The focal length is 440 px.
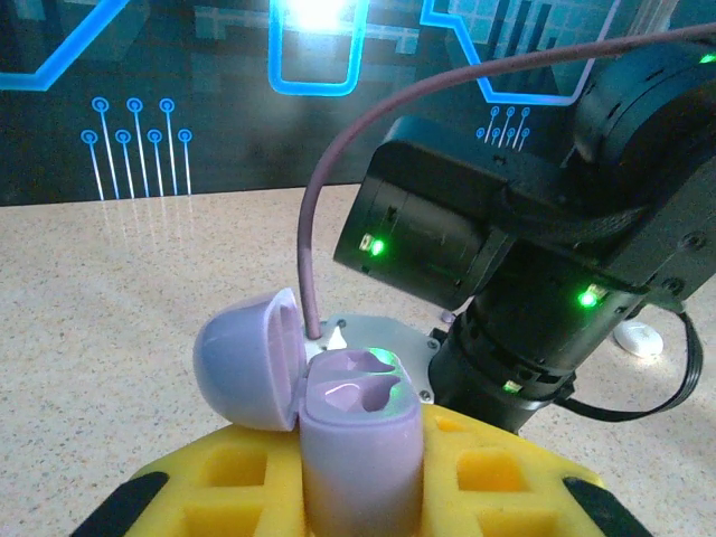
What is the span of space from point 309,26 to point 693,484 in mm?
638

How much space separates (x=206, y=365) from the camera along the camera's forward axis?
6.5 centimetres

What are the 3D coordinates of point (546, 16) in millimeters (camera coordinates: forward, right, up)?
(697, 305, 407)

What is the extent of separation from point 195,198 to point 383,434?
612 millimetres

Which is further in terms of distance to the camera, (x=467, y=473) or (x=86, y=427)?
(x=86, y=427)

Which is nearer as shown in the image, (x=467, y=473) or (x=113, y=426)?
(x=467, y=473)

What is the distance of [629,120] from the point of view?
13.9cm

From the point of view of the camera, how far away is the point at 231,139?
60.5cm

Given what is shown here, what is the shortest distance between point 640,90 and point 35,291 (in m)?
0.509

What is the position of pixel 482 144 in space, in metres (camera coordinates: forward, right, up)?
(0.181, 0.052, 0.051)

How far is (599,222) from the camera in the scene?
0.480 ft

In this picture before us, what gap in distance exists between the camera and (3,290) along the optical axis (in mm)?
423

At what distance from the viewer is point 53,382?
35.2 centimetres

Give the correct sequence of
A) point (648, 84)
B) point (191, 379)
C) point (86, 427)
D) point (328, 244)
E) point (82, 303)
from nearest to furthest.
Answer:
point (648, 84) → point (86, 427) → point (191, 379) → point (82, 303) → point (328, 244)

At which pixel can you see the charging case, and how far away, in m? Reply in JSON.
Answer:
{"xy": [359, 441], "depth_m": 0.061}

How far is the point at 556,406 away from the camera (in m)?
0.411

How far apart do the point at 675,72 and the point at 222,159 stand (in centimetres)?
56.8

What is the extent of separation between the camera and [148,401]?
352 millimetres
